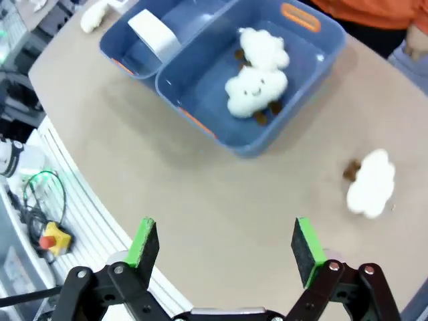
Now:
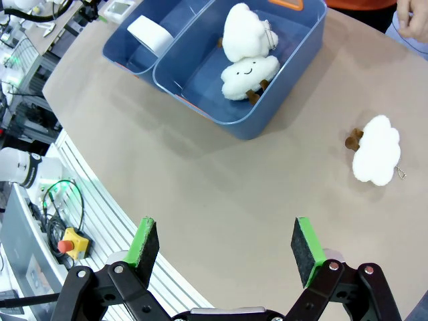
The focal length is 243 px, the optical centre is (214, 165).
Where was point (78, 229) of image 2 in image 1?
[59, 223]
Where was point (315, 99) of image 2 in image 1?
[319, 126]
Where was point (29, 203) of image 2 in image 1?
[8, 191]
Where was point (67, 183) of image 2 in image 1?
[49, 174]
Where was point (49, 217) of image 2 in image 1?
[29, 209]
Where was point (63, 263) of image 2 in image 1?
[43, 256]
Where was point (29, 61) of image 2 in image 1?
[16, 36]
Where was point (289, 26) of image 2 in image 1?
[300, 44]
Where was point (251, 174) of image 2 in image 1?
[248, 195]
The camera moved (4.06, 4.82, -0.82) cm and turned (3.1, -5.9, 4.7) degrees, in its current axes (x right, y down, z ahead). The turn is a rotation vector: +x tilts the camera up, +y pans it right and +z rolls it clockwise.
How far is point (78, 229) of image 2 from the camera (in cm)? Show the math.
In image 1: (59, 223)
Lens distortion: too large to triangulate
Depth ≈ 69.6 cm
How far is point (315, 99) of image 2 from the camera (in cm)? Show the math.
In image 1: (319, 126)
Lens distortion: too large to triangulate
Depth ≈ 37.4 cm
